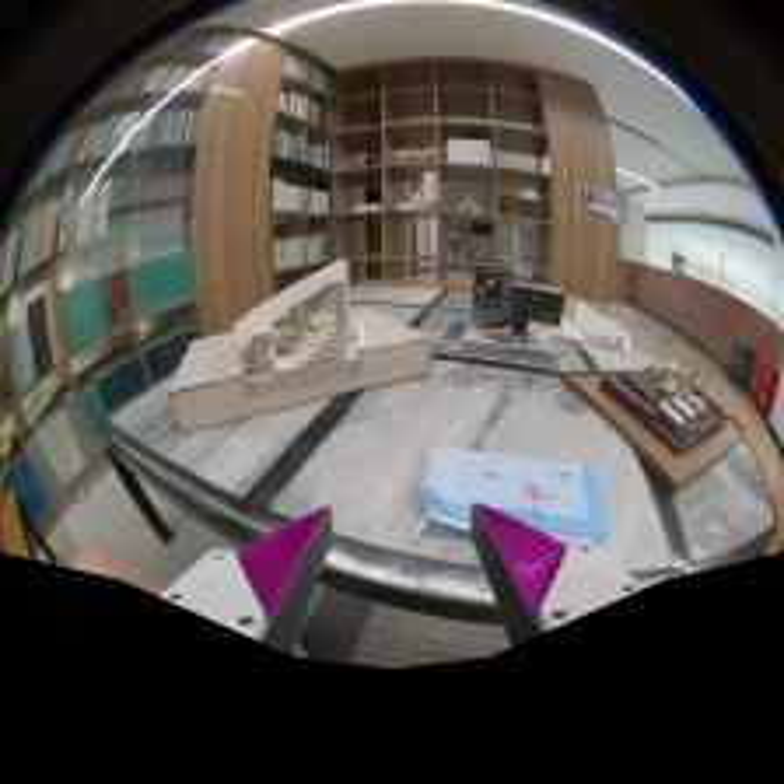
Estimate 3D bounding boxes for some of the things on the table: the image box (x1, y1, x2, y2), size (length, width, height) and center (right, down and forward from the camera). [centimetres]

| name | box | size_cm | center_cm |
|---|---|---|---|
| folded light blue towel | [420, 448, 609, 542] | [25.4, 12.8, 2.3] | [16.3, 13.1, 35.2] |

